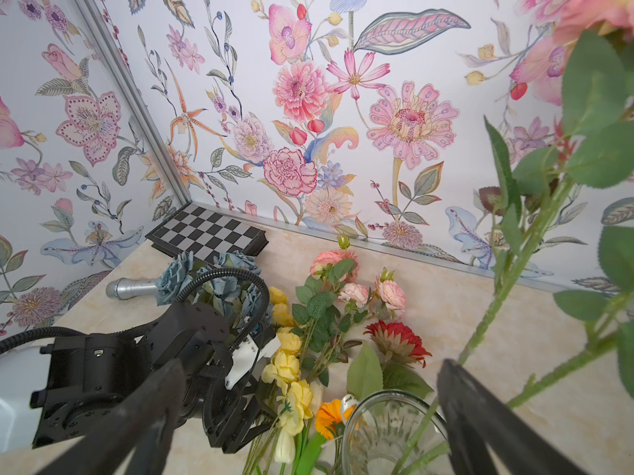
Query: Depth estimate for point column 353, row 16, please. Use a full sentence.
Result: From the look of it, point column 353, row 16 is 0.41 m from the camera.
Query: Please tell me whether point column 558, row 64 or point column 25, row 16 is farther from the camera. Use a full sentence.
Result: Of point column 558, row 64 and point column 25, row 16, the camera is farther from point column 25, row 16.
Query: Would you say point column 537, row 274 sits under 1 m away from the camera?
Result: yes
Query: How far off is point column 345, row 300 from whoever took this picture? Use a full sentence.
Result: The distance from the camera to point column 345, row 300 is 0.54 m.
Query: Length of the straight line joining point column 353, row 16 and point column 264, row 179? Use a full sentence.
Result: The 3D distance between point column 353, row 16 and point column 264, row 179 comes to 0.40 m.
